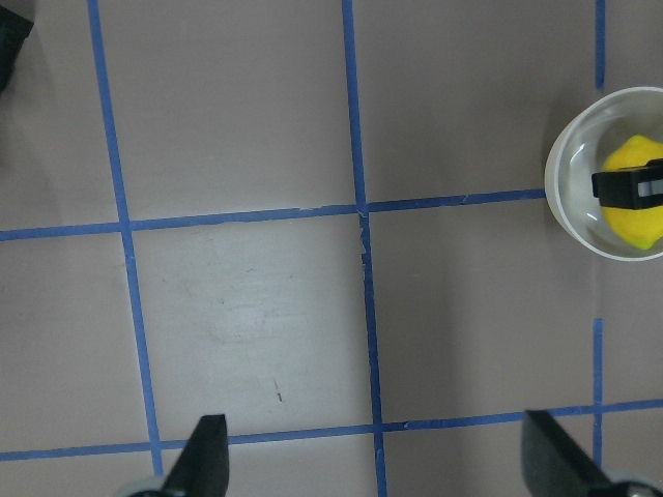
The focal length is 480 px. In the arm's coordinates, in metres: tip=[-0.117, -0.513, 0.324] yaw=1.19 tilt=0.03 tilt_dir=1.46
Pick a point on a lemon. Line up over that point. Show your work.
Lemon: pixel (638, 228)
Spot straight below the gripper: (339, 272)
Offset right in the picture ≈ 0.269 m
Offset up in the picture ≈ 0.042 m
Picture right, in the arm's axes = (cos(yaw), sin(yaw)) = (cos(1.19), sin(1.19)) = (0.372, 0.928)
Picture up, in the arm's axes = (-sin(yaw), cos(yaw)) = (-0.928, 0.372)
Move = offset right × picture right + offset up × picture up = 0.269 × (0.372, 0.928) + 0.042 × (-0.928, 0.372) = (0.061, 0.265) m
Goal = tip + move = (-0.117, -0.513) + (0.061, 0.265) = (-0.056, -0.248) m
Distance to move = √(0.061² + 0.265²) = 0.272 m
Lined up before the move (within 0.02 m)? 0.272 ≥ 0.02, so no
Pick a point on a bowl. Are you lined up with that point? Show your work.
Bowl: pixel (627, 113)
Spot straight below the gripper: (339, 272)
Offset right in the picture ≈ 0.277 m
Offset up in the picture ≈ 0.150 m
Picture right, in the arm's axes = (cos(yaw), sin(yaw)) = (cos(1.19), sin(1.19)) = (0.372, 0.928)
Picture up, in the arm's axes = (-sin(yaw), cos(yaw)) = (-0.928, 0.372)
Move = offset right × picture right + offset up × picture up = 0.277 × (0.372, 0.928) + 0.150 × (-0.928, 0.372) = (-0.036, 0.313) m
Goal = tip + move = (-0.117, -0.513) + (-0.036, 0.313) = (-0.153, -0.200) m
Distance to move = √((-0.036)² + 0.313²) = 0.315 m
Lined up (within 0.02 m)? 0.315 ≥ 0.02, so no
